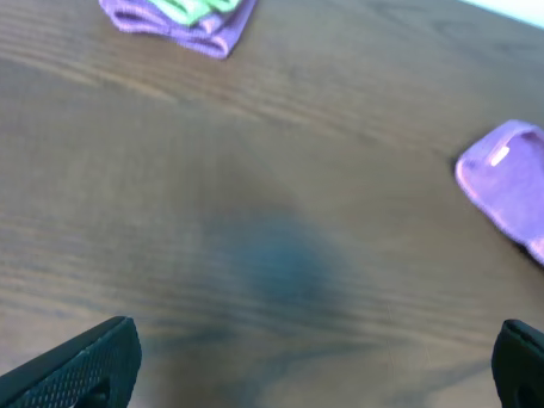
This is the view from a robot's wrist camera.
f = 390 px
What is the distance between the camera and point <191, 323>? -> 24 centimetres
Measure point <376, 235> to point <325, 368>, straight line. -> 11 centimetres
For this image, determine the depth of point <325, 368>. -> 24 centimetres
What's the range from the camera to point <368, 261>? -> 29 centimetres
